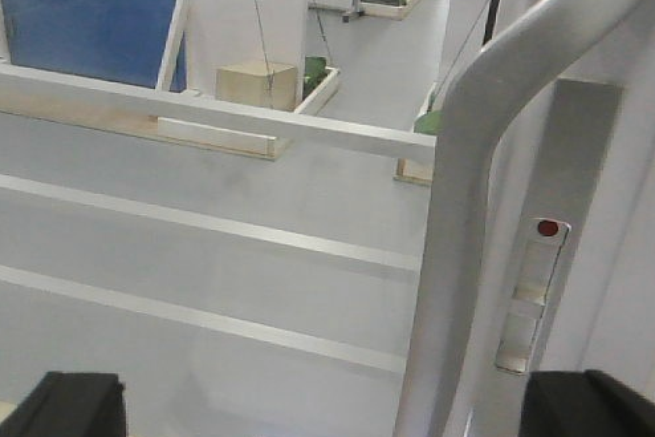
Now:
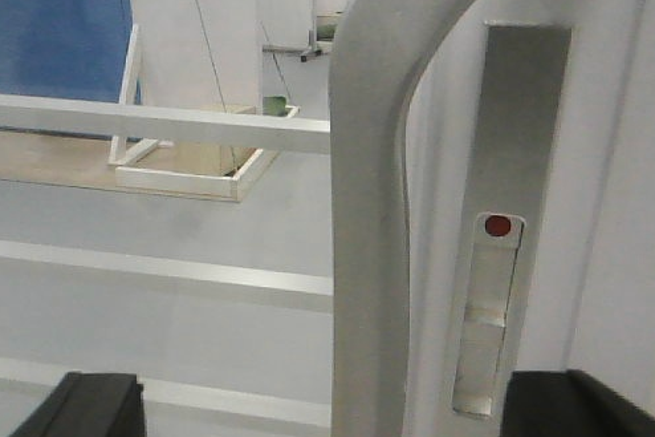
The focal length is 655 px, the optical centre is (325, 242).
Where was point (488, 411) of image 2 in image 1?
[522, 369]
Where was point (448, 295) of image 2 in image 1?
[502, 278]
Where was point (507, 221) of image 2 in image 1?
[555, 225]
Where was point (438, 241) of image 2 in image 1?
[499, 235]
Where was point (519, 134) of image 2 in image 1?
[573, 161]
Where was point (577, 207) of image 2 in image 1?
[612, 219]
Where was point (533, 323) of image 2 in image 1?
[567, 305]
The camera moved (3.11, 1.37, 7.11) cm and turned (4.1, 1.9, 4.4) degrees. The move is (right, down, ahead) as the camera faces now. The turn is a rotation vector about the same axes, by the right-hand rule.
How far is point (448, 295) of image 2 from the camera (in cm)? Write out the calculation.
Match in image 1: (502, 278)
Lens distortion: small
Without the rotation = (502, 278) rotated by (-4.1, -1.9, -4.4) degrees = (484, 312)
Disparity in x = 484 - 448 = 36 px
Pixels from centre = 484 - 325 = 159 px
Depth = (focal length * move right - pixels from centre * move ahead) / disparity = (655 * 3.11 - 159 * 7.11) / 36 = (2037.05 - 1130.49) / 36 = 906.56 / 36 = 25.2 cm
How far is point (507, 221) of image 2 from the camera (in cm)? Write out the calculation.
Match in image 1: (555, 225)
Lens distortion: small
Without the rotation = (555, 225) rotated by (-4.1, -1.9, -4.4) degrees = (531, 255)
Disparity in y = 255 - 221 = 34 px
Pixels from centre = 255 - 242 = 13 px
Depth = (focal length * move down - pixels from centre * move ahead) / disparity = (655 * 1.37 - 13 * 7.11) / 34 = (897.35 - 92.43) / 34 = 804.92 / 34 = 23.7 cm
